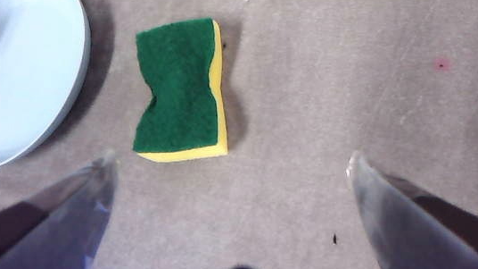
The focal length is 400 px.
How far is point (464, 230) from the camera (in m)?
0.086
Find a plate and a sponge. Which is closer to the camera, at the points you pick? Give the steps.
Plate: at (11, 65), depth ≈ 39.9 cm
Sponge: at (180, 90), depth ≈ 28.8 cm
Comparison: 28.8 < 39.9
Closer: sponge
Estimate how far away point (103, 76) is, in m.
0.364
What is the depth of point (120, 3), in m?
0.382
